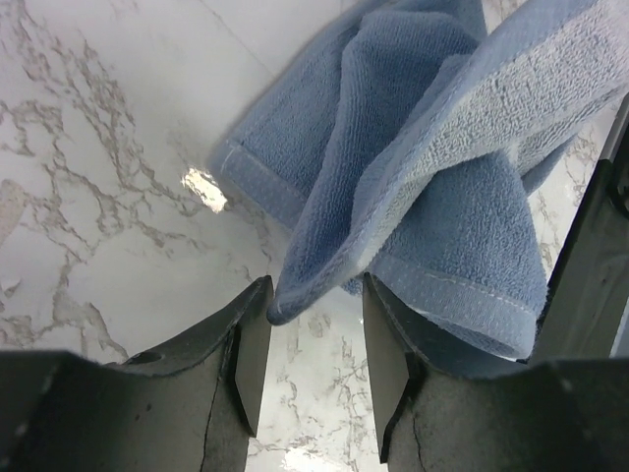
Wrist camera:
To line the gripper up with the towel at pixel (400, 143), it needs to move 2.9 centimetres to the right.
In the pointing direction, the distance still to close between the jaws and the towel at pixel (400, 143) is 2.6 centimetres.
